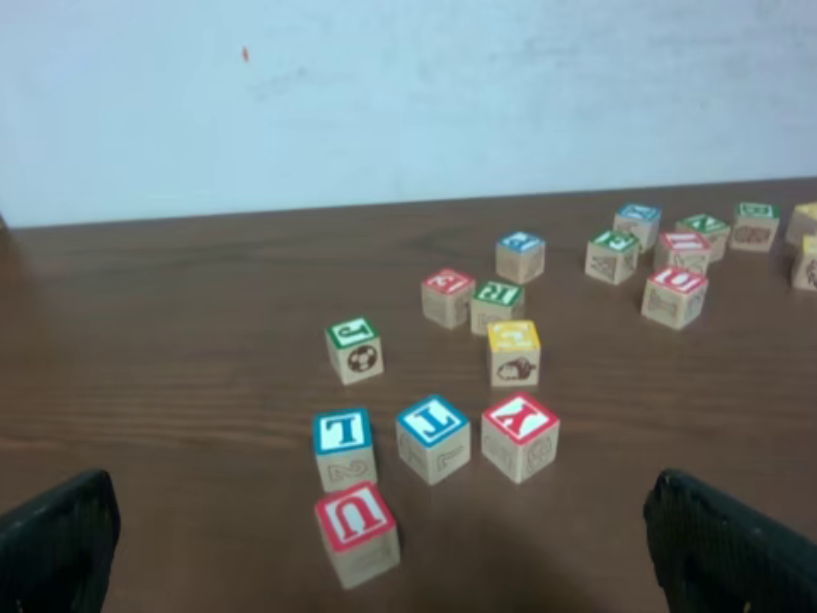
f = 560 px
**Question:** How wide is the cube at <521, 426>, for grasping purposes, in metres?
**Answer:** 0.043 m.

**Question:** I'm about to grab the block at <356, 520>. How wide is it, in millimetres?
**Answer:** 33 mm.

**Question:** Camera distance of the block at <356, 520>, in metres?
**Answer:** 0.250 m.

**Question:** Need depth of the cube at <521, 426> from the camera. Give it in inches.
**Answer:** 11.3 in.

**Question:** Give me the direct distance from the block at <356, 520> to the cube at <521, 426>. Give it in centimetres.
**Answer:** 9.8 cm.

